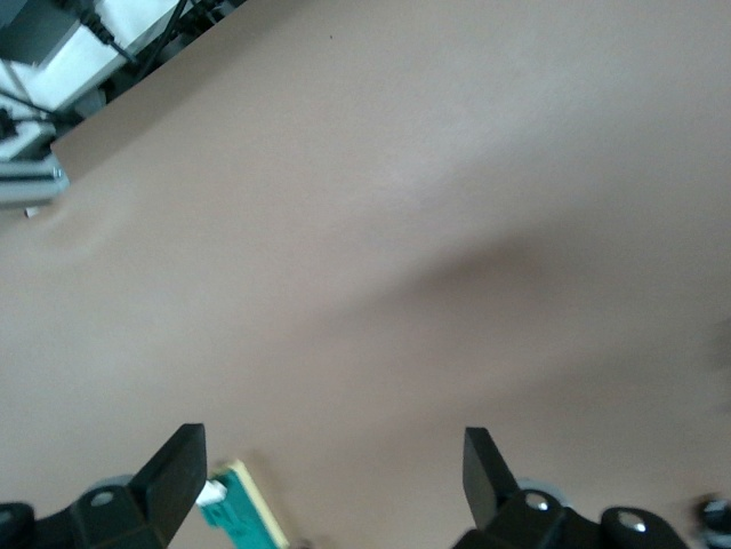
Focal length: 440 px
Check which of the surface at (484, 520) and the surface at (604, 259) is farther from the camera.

The surface at (604, 259)

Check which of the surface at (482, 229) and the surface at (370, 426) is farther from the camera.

The surface at (370, 426)

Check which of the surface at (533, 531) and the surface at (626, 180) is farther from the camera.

The surface at (626, 180)

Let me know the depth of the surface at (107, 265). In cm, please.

~49.0 cm

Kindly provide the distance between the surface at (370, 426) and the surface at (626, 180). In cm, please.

~32.4 cm

